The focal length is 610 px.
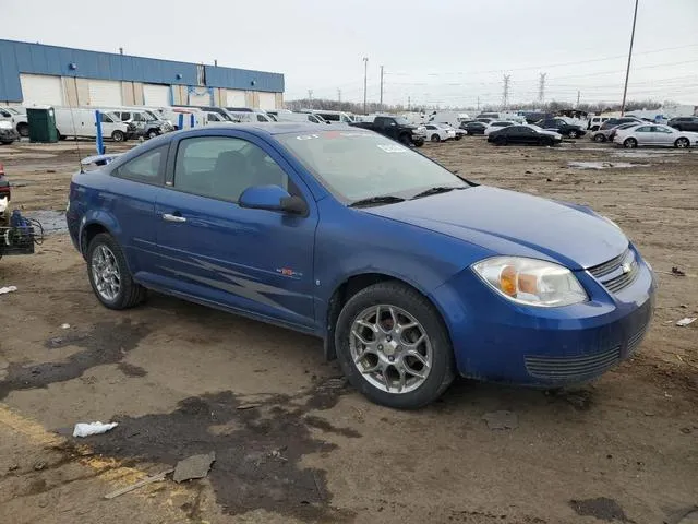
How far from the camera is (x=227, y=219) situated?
4.13 meters

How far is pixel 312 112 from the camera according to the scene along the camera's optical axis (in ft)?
145

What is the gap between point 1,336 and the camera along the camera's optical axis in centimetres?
484

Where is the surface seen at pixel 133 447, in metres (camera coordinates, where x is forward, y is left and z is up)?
(3.21, 1.14, -0.98)

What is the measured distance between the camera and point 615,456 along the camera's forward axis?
307cm

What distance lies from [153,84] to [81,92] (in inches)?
331

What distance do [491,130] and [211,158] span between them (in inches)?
1537

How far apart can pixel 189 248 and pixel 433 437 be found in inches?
88.6

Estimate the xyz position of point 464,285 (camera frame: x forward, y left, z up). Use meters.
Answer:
(3.15, -0.60, -0.12)

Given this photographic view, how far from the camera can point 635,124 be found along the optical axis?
34.1m

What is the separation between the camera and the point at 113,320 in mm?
5184

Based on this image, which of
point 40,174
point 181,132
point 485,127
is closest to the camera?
point 181,132

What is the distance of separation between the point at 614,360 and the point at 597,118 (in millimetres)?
61245

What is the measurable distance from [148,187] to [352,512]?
315cm

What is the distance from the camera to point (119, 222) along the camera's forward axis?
16.4 feet

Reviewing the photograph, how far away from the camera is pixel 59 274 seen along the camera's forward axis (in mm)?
6641

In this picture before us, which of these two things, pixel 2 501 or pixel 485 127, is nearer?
pixel 2 501

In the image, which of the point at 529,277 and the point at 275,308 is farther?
the point at 275,308

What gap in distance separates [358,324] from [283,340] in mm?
1250

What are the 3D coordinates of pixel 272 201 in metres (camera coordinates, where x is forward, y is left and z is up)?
(3.74, 0.48, 0.37)

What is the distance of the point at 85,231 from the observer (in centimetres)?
546

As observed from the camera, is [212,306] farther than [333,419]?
Yes

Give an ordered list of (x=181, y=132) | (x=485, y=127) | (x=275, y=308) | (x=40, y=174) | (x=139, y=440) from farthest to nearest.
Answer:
(x=485, y=127), (x=40, y=174), (x=181, y=132), (x=275, y=308), (x=139, y=440)
